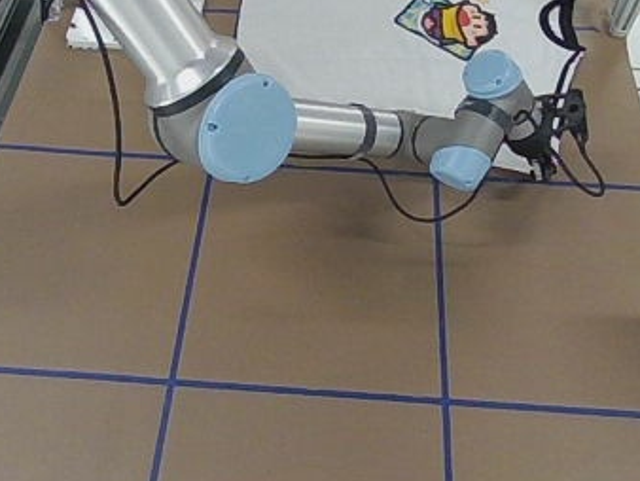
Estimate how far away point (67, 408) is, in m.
1.00
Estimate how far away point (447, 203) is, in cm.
120.5
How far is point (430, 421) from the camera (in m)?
0.99
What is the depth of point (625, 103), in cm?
133.7
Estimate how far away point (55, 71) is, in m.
1.38
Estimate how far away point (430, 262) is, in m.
1.14
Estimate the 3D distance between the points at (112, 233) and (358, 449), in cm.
52.6
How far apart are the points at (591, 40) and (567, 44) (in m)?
0.06
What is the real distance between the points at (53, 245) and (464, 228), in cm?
68.5
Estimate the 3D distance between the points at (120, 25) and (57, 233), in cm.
59.3
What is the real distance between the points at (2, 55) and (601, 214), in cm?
218.4
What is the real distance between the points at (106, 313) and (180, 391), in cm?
17.6
